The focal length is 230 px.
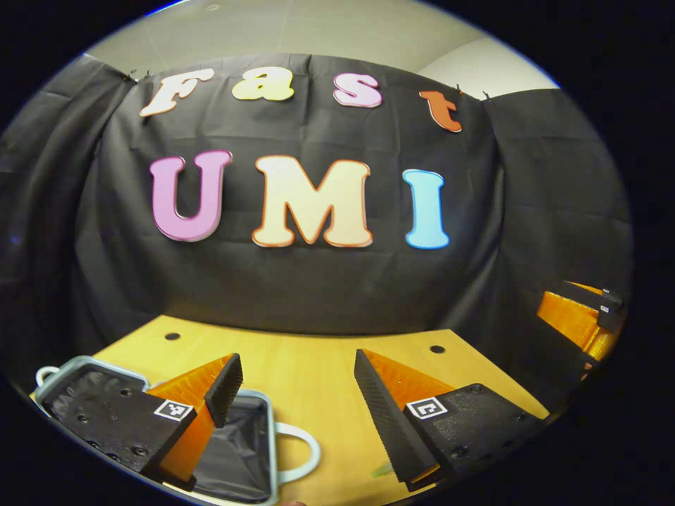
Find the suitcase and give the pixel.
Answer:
(273,436)

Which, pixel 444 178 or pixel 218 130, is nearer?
pixel 218 130

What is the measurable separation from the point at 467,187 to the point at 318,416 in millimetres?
843

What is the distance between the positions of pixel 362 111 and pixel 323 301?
70.5cm

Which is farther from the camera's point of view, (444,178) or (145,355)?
(444,178)

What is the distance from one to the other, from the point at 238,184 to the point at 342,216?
0.314 m

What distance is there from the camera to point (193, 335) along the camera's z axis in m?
0.526

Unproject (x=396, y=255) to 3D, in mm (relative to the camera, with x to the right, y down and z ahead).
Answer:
(183, 8, 674)

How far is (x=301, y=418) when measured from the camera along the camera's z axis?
30.7cm

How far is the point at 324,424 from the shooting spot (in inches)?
11.75

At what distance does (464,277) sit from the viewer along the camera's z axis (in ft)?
2.354

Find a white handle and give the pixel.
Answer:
(306,453)

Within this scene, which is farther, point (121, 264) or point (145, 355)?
point (121, 264)

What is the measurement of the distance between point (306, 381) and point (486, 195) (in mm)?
863

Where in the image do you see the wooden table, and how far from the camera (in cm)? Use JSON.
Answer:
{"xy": [334, 421], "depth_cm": 30.8}

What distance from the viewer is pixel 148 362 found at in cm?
33.6

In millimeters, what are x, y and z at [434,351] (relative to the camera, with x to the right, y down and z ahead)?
(311, 333, 589)

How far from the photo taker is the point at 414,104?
62.0cm

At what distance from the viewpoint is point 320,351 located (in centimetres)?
57.1

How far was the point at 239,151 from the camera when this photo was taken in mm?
546
